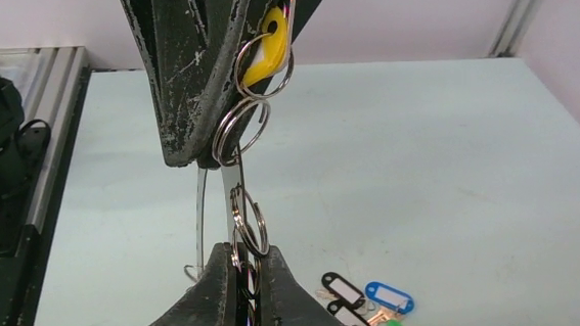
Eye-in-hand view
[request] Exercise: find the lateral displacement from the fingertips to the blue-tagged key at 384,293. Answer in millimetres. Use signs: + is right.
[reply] 131
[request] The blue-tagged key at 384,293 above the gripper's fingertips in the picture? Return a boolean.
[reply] false
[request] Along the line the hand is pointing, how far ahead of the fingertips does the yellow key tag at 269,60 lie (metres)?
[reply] 0.020
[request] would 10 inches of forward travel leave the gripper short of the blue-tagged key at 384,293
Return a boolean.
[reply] false
